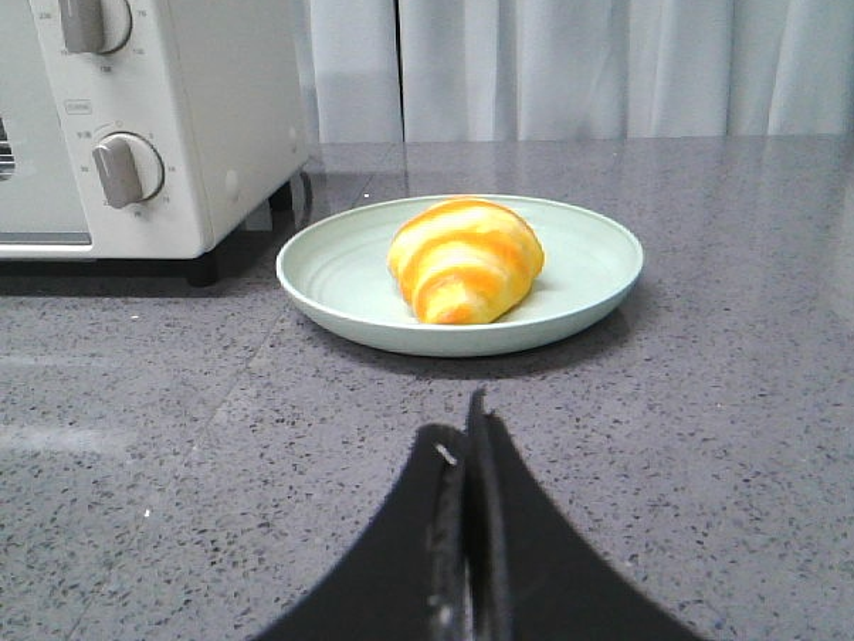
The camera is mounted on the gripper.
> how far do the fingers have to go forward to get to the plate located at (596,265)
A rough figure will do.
28 centimeters.
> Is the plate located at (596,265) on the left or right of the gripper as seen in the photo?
Pretty sure it's right.
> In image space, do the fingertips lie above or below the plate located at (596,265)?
In the picture, the fingertips are below the plate located at (596,265).
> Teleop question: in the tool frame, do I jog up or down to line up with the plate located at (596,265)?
Shift down.
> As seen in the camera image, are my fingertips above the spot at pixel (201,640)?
Yes.
